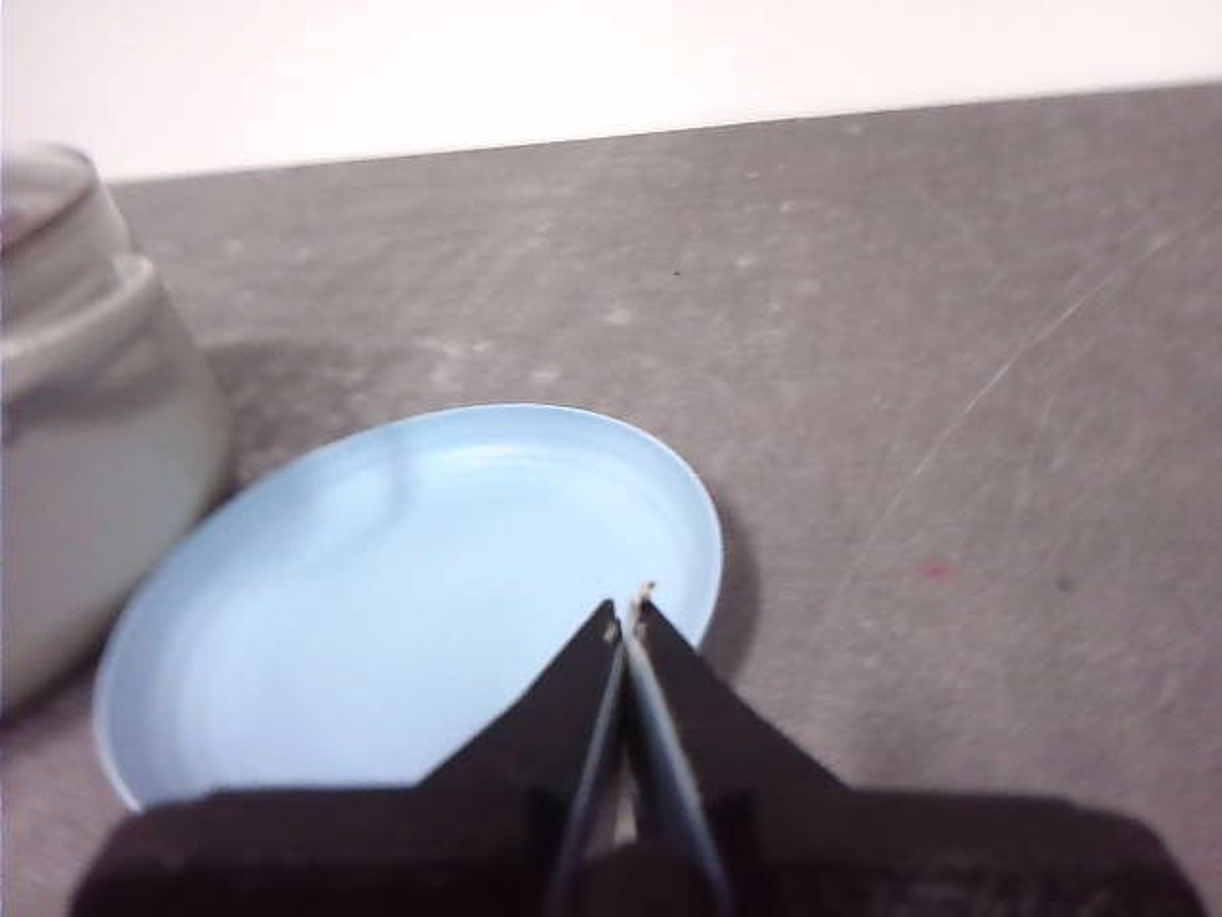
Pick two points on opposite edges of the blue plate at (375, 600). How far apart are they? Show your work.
Actual size ~ 19.9 cm
Edge pixels: (100, 744), (682, 461)
Size in the image = sqrt((682 - 100)**2 + (744 - 461)**2) = 647 px
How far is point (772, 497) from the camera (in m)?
0.33
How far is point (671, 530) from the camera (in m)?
0.30
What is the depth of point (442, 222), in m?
0.64
